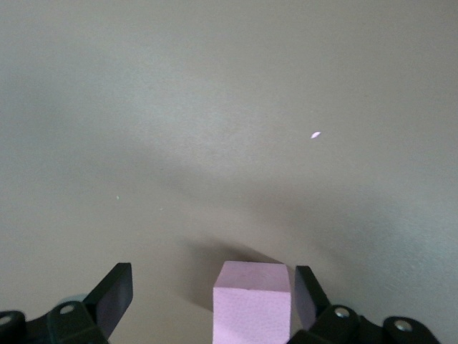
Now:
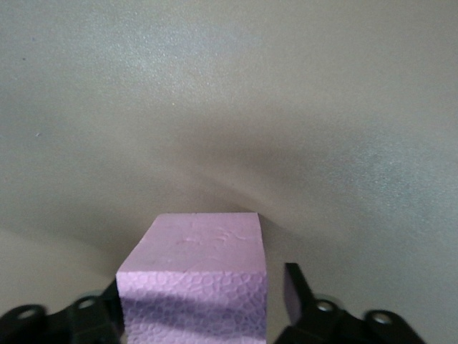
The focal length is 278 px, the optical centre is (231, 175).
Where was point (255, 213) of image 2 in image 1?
[284, 264]
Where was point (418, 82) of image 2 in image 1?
[382, 192]
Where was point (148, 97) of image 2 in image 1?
[226, 192]
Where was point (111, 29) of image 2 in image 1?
[210, 156]
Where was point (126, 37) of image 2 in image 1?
[217, 161]
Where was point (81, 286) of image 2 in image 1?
[170, 305]
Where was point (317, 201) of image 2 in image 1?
[323, 260]
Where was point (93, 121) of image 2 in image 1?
[193, 203]
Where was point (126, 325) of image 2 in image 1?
[214, 319]
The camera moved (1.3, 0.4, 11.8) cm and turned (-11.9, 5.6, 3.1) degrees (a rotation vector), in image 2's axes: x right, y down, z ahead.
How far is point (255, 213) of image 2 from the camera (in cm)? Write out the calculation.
Match in image 1: (284, 264)
Lens distortion: small
With the camera's turn undone = (284, 264) rotated by (11.9, -5.6, -3.1) degrees = (258, 201)
Shift in y = 201 - 213 = -12 px
Pixels from centre = 201 - 175 = 26 px
Depth = (focal length · move down - pixels from centre · move ahead) / shift = (278 · 0.4 - 26 · 11.8) / (-12) = (111.2 - 306.8) / (-12) = -195.6 / (-12) = 16.3 cm
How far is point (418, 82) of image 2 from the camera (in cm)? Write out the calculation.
Match in image 1: (382, 192)
Lens distortion: small
With the camera's turn undone = (382, 192) rotated by (11.9, -5.6, -3.1) degrees = (349, 127)
Shift in x = 349 - 418 = -69 px
Pixels from centre = 349 - 231 = 118 px
Depth = (focal length · move right - pixels from centre · move ahead) / shift = (278 · 1.3 - 118 · 11.8) / (-69) = (361.4 - 1392.4) / (-69) = -1031 / (-69) = 14.9 cm
